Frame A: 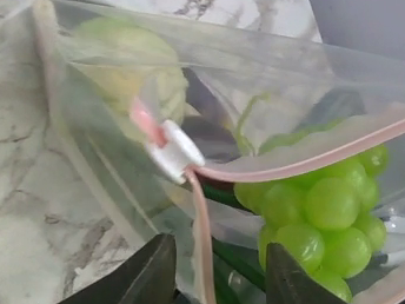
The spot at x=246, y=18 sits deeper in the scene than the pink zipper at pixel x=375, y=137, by 0.42 metres.
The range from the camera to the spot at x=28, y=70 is 0.38 metres.
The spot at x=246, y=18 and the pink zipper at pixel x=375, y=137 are 0.45 metres apart.
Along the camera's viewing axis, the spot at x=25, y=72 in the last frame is 0.38 metres out.
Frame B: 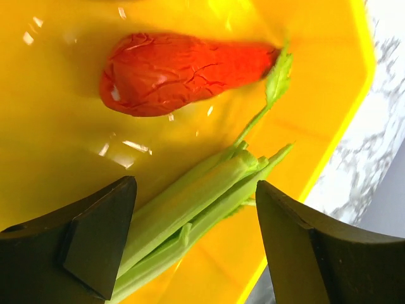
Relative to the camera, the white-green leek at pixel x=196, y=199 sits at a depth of 0.14 metres.
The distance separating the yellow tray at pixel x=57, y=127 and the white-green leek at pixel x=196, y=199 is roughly 0.08 metres.
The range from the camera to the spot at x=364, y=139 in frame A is 0.15 metres.
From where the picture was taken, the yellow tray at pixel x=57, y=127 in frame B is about 0.12 metres away.
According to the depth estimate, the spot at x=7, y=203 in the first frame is 0.36 metres from the camera.
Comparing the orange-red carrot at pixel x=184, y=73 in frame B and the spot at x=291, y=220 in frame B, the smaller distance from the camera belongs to the spot at x=291, y=220 in frame B.
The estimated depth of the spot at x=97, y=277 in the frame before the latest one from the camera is 0.41 metres.
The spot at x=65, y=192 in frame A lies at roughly 0.39 metres from the camera.
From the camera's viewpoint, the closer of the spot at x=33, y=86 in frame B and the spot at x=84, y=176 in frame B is the spot at x=33, y=86 in frame B.
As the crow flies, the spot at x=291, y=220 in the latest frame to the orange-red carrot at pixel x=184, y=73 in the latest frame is 0.08 metres.
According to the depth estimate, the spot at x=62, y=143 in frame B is 0.12 metres from the camera.
